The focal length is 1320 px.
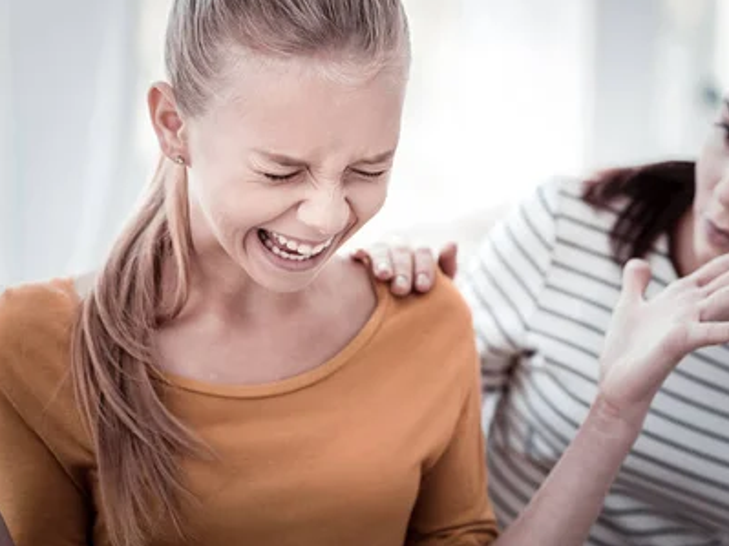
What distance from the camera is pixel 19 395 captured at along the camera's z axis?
3.68 ft

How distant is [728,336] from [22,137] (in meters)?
1.06

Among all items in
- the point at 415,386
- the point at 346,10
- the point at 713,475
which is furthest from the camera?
the point at 713,475

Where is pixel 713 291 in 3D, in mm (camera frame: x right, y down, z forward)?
(313, 16, 1169)

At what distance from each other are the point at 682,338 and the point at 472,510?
0.94ft

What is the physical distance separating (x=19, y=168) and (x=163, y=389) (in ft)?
2.41

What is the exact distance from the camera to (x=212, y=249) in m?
1.19

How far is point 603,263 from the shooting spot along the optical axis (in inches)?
59.7

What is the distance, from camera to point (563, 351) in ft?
4.92

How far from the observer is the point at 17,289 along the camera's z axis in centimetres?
116

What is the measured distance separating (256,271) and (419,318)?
9.4 inches

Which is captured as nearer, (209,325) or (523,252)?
(209,325)

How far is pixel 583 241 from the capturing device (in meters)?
1.54

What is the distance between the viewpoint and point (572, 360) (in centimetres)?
149

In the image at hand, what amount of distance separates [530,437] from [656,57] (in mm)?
1638

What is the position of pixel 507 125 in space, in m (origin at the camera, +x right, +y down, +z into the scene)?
(0.30, -0.31, 2.74)

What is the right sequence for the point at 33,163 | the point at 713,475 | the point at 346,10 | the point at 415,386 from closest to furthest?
the point at 346,10 < the point at 415,386 < the point at 713,475 < the point at 33,163

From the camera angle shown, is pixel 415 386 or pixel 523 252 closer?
pixel 415 386

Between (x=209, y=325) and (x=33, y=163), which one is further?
(x=33, y=163)

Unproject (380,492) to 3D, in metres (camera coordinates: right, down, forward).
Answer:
(0.01, 0.20, 1.20)

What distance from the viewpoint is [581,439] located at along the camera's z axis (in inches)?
45.9

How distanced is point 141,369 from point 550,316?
0.56 meters

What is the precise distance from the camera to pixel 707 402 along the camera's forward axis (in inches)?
58.2
